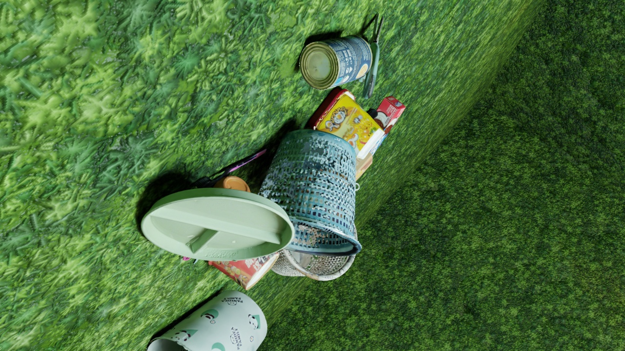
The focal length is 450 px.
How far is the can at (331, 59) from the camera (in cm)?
72.6
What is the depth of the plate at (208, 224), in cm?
69.2
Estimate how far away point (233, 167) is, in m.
0.77
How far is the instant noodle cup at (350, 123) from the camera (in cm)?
94.1
